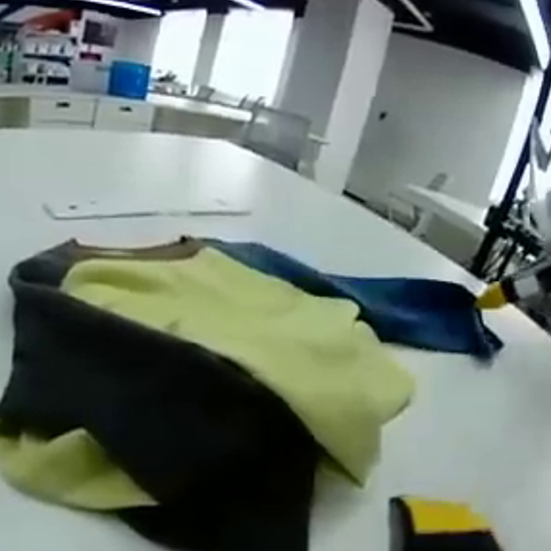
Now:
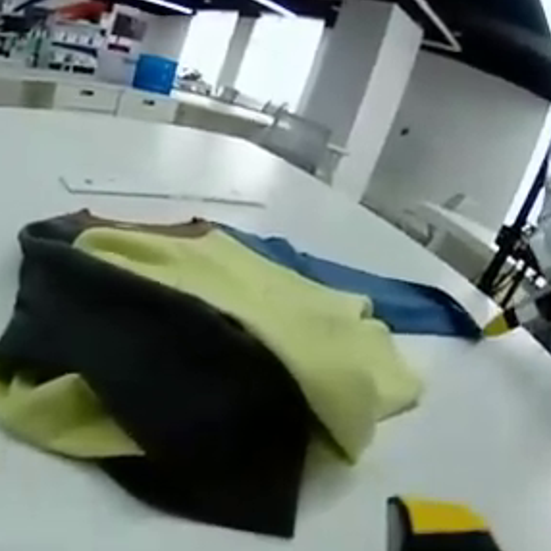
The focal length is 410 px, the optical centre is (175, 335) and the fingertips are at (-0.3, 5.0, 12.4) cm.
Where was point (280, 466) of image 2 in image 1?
[291, 496]
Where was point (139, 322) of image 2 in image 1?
[138, 370]
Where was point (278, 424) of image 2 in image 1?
[281, 449]
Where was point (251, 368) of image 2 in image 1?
[249, 395]
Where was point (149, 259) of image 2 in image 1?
[140, 288]
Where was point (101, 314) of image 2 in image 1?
[100, 363]
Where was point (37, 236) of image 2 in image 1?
[27, 279]
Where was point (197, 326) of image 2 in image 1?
[192, 363]
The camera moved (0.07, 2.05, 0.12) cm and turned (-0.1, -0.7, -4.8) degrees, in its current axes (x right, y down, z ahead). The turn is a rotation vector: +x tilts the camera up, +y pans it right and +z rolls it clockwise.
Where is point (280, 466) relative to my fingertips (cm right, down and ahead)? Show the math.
Same point in image 1: (291, 496)
Lens distortion: too large to triangulate
Depth by eye: about 17.9 cm
Right of the camera: about 4.9 cm
Down from the camera: about 6.1 cm
Offset = (right, down, depth) - fingertips = (4.9, 6.1, 17.9) - (-0.3, 5.0, 12.4) = (5.2, 1.1, 5.5) cm
Between the fingers? no
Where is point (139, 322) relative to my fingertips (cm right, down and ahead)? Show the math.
Same point in image 1: (138, 370)
Lens distortion: small
With the camera's turn undone = (138, 370) rotated by (0.1, 0.7, 4.8) degrees = (140, 366)
Parallax in y = 366 - 322 = 44 px
Pixels from centre = 366 - 335 = 31 px
Depth = (focal length * move down - pixels from centre * move ahead) / parallax = (410 * 2.05 - 31 * 0.12) / 44 = (840.5 - 3.72) / 44 = 836.78 / 44 = 19.0 cm
Right of the camera = (x - centre x) * depth / focal length = (139 - 175) * 19.0 / 410 = -1.7 cm
Down from the camera = (y - centre y) * depth / focal length = (322 - 335) * 19.0 / 410 = -0.6 cm
Offset = (right, down, depth) - fingertips = (-1.7, -0.6, 19.0) - (-0.3, 5.0, 12.4) = (-1.4, -5.6, 6.6) cm
Between the fingers? no
